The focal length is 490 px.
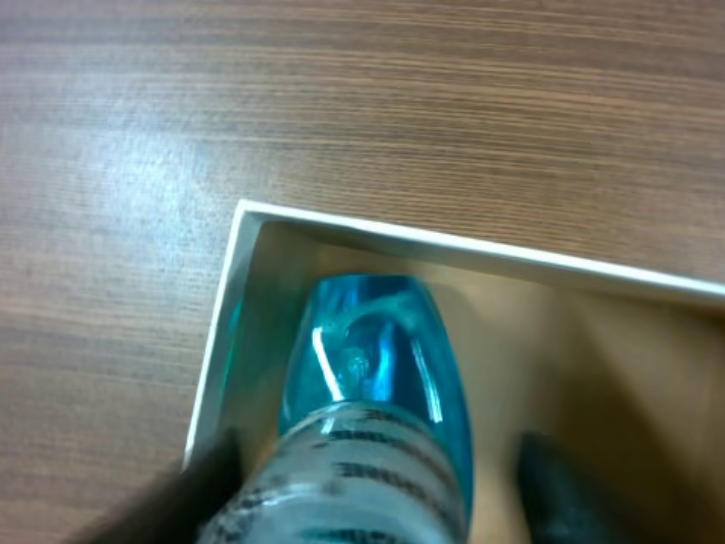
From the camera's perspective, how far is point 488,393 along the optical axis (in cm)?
21.9

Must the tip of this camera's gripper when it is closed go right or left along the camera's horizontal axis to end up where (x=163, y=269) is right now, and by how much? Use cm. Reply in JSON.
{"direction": "left", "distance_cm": 10.1}

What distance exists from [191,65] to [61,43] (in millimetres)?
70

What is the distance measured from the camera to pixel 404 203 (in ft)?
0.749

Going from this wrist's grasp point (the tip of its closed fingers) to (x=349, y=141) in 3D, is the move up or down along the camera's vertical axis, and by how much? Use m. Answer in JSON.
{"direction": "up", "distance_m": 0.096}

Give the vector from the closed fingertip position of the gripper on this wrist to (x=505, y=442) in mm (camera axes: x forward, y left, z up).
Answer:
(123, -59, -42)

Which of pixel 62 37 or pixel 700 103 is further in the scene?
pixel 62 37

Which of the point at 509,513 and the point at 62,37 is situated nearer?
the point at 509,513

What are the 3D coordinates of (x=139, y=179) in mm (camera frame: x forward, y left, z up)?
(246, 109, 45)

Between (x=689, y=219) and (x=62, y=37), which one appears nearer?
(x=689, y=219)

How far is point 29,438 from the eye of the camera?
0.818ft

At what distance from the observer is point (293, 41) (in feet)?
0.781

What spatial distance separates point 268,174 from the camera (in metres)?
0.237

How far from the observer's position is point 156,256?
0.244 metres

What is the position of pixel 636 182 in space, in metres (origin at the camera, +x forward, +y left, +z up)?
(0.214, -0.125, 0.041)

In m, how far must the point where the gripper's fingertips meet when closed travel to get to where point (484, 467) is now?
0.144

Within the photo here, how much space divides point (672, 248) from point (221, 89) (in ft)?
0.737

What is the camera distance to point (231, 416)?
143 millimetres

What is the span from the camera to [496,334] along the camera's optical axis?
0.220 meters

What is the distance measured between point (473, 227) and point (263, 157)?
0.105 metres

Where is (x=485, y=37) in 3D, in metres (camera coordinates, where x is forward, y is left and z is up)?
(0.226, -0.058, 0.110)

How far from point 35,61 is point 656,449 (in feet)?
1.156

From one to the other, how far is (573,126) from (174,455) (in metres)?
0.243

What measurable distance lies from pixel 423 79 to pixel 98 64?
16.3 cm

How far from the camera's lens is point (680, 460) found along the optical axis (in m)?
0.207
